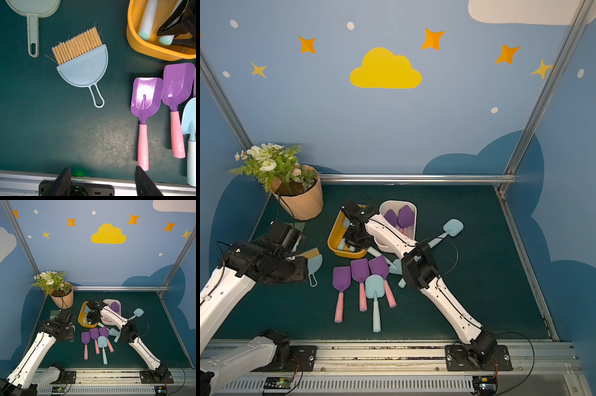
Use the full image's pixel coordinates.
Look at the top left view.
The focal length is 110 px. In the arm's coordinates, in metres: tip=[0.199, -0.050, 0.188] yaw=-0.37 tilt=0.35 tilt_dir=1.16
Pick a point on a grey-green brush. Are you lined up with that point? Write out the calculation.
Grey-green brush: at (32, 10)
Where the gripper would land: (101, 116)
Gap right in the image ≈ -0.145 m
Gap up in the image ≈ 0.218 m
Image right, in the arm's axes = (cos(yaw), sin(yaw)) = (cos(-0.37), sin(-0.37)) = (0.932, -0.362)
Image up, in the arm's axes = (-sin(yaw), cos(yaw)) = (0.362, 0.932)
Move = gap right * image right + gap up * image up = -0.145 * (0.932, -0.362) + 0.218 * (0.362, 0.932) = (-0.056, 0.256) m
Target = tip + move = (0.199, -0.050) + (-0.056, 0.256) = (0.143, 0.206) m
Length of the move = sqrt((-0.056)^2 + 0.256^2) = 0.262 m
Lined up (within 0.02 m)? 0.262 >= 0.02, so no
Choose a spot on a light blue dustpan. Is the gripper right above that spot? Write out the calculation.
Light blue dustpan: at (83, 71)
Where the gripper would land: (101, 116)
Gap right in the image ≈ -0.043 m
Gap up in the image ≈ 0.101 m
Image right, in the arm's axes = (cos(yaw), sin(yaw)) = (cos(-0.37), sin(-0.37)) = (0.932, -0.362)
Image up, in the arm's axes = (-sin(yaw), cos(yaw)) = (0.362, 0.932)
Move = gap right * image right + gap up * image up = -0.043 * (0.932, -0.362) + 0.101 * (0.362, 0.932) = (-0.004, 0.110) m
Target = tip + move = (0.199, -0.050) + (-0.004, 0.110) = (0.195, 0.060) m
Length of the move = sqrt((-0.004)^2 + 0.110^2) = 0.110 m
Lined up (within 0.02 m)? 0.110 >= 0.02, so no
